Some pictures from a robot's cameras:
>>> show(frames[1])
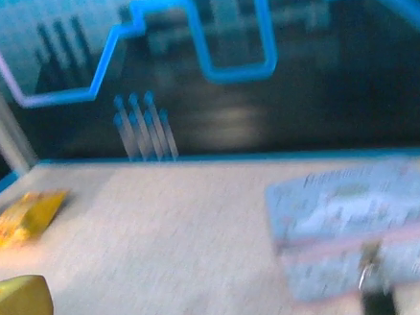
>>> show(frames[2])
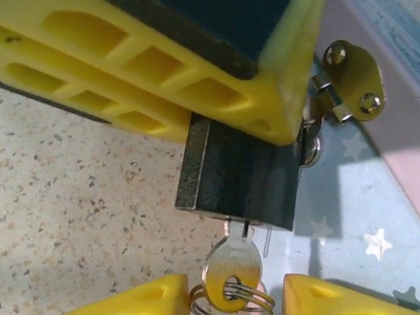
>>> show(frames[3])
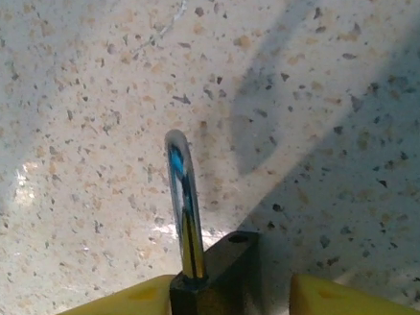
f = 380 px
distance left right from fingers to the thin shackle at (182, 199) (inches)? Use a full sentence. The sideways correction needed to align the end effector with the thin shackle at (182, 199) is 0.5 inches to the left.
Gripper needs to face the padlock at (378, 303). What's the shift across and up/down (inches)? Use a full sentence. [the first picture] Centering the claw on the padlock at (378, 303) means moving it 5.4 inches to the right and 8.3 inches down.
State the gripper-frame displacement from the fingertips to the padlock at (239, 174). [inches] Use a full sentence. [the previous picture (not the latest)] Seen from the gripper's frame, the fingertips reach the padlock at (239, 174) by moving 0.0 inches to the right, 1.3 inches up and 0.0 inches forward.
